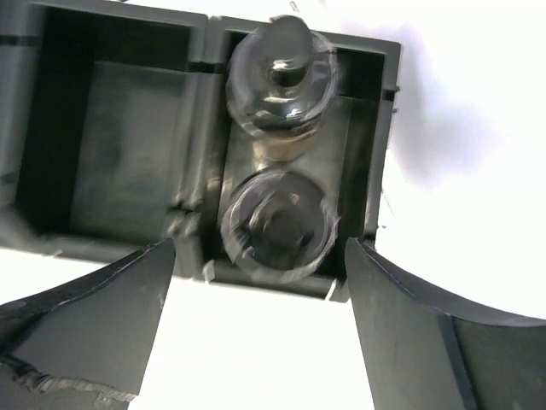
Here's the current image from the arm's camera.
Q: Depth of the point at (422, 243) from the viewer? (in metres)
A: 0.292 m
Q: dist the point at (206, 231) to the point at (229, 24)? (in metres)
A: 0.135 m
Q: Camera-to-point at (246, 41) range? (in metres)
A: 0.172 m
